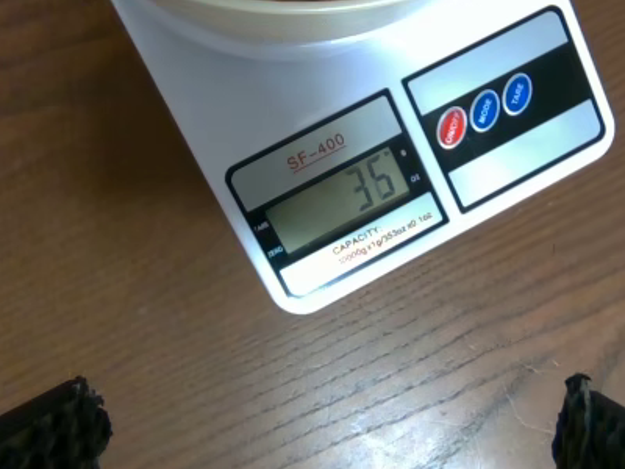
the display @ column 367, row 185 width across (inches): 0.7
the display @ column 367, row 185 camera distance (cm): 19.1
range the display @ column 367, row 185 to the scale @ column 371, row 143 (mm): 16
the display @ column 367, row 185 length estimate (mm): 52
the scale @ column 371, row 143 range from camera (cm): 18.9
